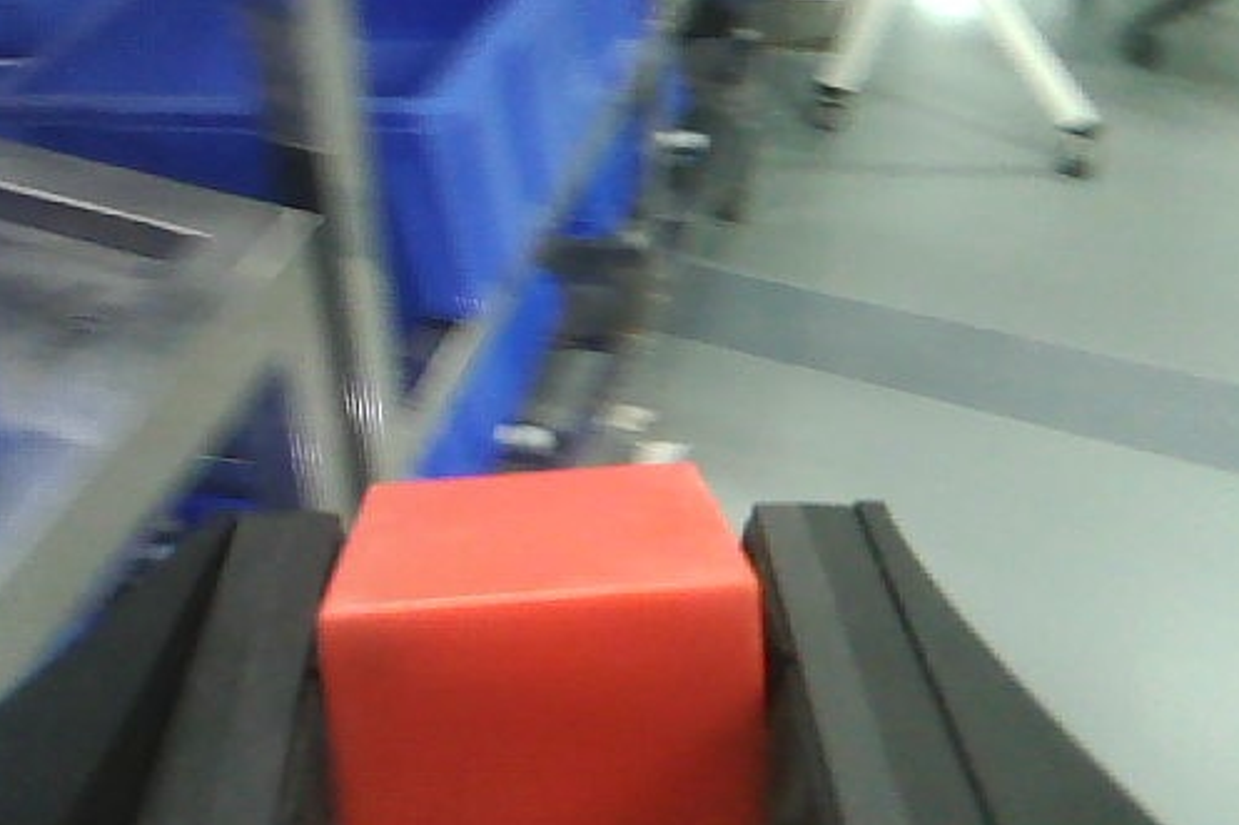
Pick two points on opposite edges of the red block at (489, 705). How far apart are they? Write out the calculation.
True size ≈ 3.4 cm
Endpoints: (327, 712), (763, 695)
Size in the image = √((763 − 327)² + (712 − 695)²) = 436 px
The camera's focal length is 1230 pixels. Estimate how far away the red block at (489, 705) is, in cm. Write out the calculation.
Distance from the camera = focal length × true size ÷ size in the image = 1230 × 3.4 ÷ 436 = 9.6 cm
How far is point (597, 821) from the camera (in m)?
0.098
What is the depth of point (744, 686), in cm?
9.5
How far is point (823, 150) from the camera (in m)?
2.375
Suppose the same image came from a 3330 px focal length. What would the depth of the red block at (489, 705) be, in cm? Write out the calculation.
Distance from the camera = focal length × true size ÷ size in the image = 3330 × 3.4 ÷ 436 = 26.0 cm
